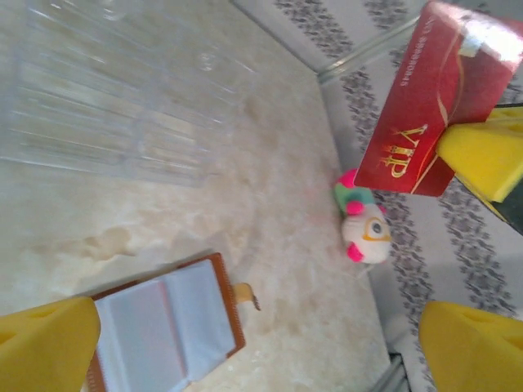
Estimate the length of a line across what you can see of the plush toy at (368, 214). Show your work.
Real size ~ 8.3 cm
Opposite edges: (343, 220), (383, 212)
Apparent size = sqrt((383 - 343)**2 + (220 - 212)**2) = 41 px
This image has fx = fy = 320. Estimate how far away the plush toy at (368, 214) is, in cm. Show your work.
Distance from the camera = focal length * real size / apparent size = 320 * 8.3 / 41 = 64.8 cm
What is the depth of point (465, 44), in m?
0.133
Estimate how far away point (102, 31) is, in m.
0.323
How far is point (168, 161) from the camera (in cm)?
34.5
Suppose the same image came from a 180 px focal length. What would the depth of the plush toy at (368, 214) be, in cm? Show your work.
Distance from the camera = focal length * real size / apparent size = 180 * 8.3 / 41 = 36.4 cm
